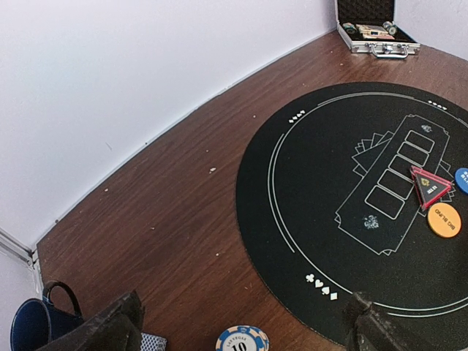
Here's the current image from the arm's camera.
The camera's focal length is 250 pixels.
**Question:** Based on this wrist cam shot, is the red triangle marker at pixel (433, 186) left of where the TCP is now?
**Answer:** No.

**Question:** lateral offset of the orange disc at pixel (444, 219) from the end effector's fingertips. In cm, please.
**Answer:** Should be 24.6 cm to the right.

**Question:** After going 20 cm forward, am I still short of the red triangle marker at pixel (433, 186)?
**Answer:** No.

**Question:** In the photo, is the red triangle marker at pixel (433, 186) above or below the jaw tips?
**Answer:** In the photo, the red triangle marker at pixel (433, 186) is above the jaw tips.

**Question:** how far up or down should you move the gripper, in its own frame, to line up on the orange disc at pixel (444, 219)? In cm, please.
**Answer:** The TCP, moving up or down in the tool frame to center on the orange disc at pixel (444, 219), needs to go 4.8 cm down.

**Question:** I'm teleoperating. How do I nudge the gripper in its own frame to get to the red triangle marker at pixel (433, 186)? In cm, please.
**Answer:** The gripper should go 25.1 cm to the right, 2.4 cm down and 17.2 cm forward.

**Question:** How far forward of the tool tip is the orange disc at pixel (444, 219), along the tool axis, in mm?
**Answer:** Roughly 130 mm ahead of the tips.

